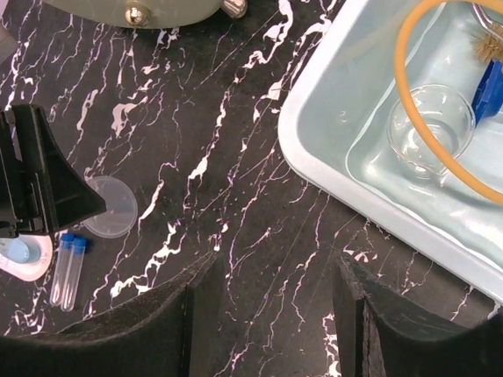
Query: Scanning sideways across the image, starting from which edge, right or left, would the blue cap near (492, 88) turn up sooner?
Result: right
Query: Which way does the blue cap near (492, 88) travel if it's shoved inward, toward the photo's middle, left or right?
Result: left
